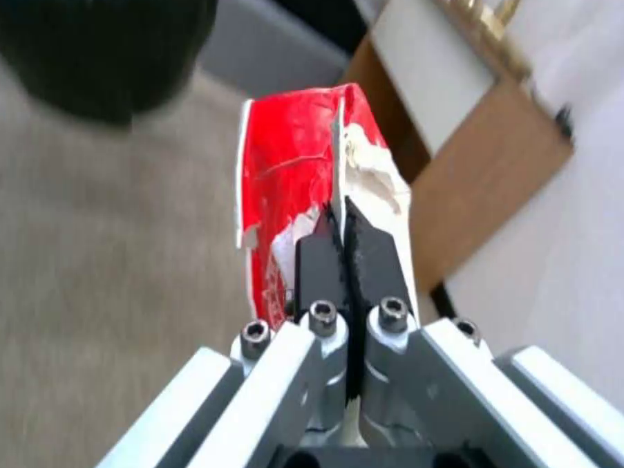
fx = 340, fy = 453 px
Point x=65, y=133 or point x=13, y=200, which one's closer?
Point x=13, y=200.
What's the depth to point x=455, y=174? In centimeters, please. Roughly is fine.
Depth: 68 centimeters.
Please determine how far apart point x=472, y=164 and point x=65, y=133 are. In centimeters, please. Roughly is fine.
Looks like 74 centimeters.
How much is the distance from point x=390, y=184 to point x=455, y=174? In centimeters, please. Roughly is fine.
I'd say 60 centimeters.
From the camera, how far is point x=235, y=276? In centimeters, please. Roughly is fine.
Estimated at 62 centimeters.
